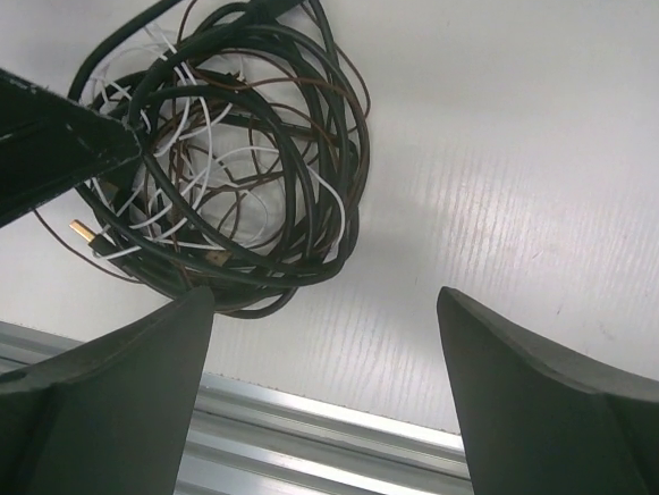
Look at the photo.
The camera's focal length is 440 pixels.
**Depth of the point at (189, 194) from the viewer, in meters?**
0.281 metres, roughly.

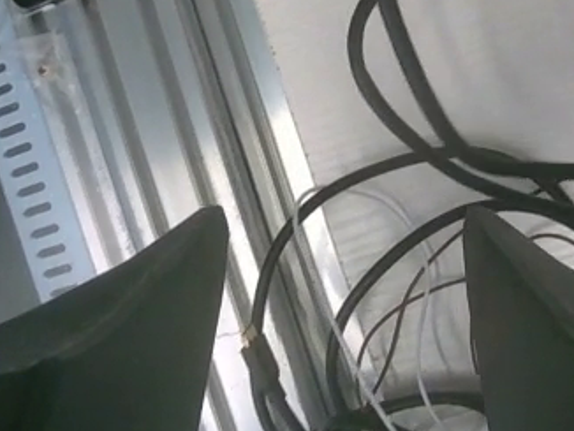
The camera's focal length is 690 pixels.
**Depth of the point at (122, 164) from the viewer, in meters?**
0.355 metres, roughly.

